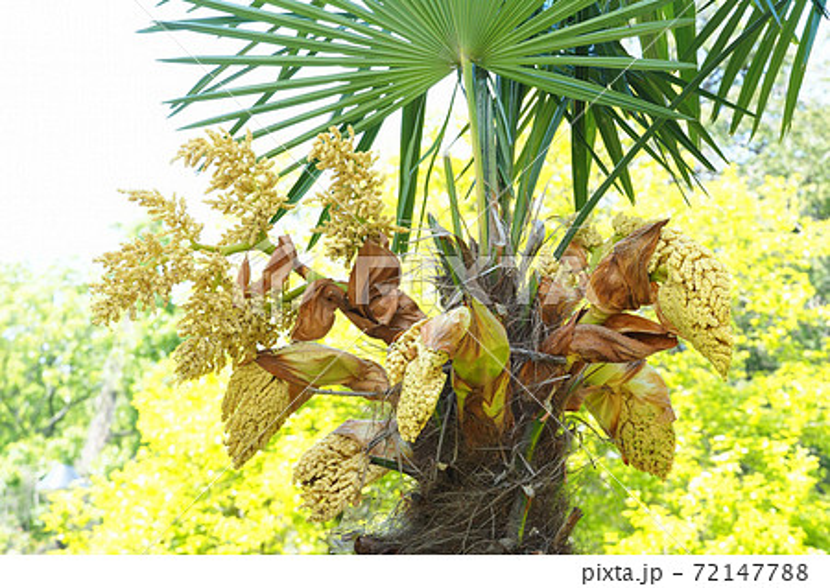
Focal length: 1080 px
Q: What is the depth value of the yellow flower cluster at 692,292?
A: 167.1 centimetres.
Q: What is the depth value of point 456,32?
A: 187.6 centimetres.
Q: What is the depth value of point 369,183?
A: 175.6 centimetres.
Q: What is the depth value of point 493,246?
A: 179.4 centimetres.
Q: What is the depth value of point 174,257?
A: 169.4 centimetres.
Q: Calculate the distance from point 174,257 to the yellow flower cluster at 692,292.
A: roughly 80.9 centimetres
